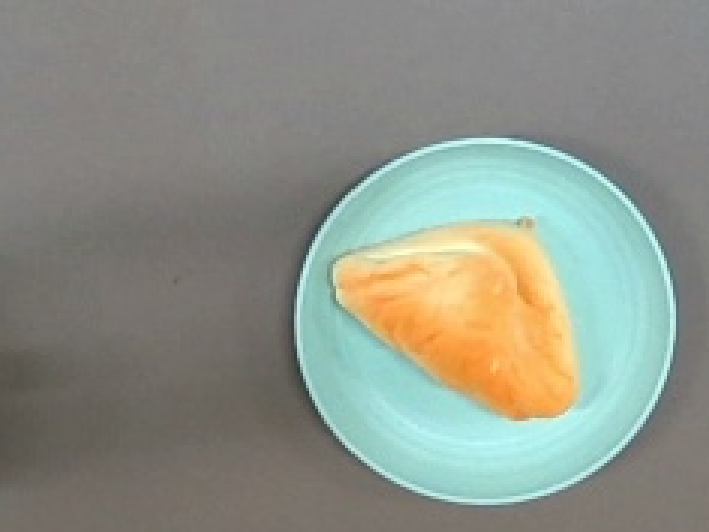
Q: Tell me how wide the green plate is. Use inches. Just the number.
A: 8
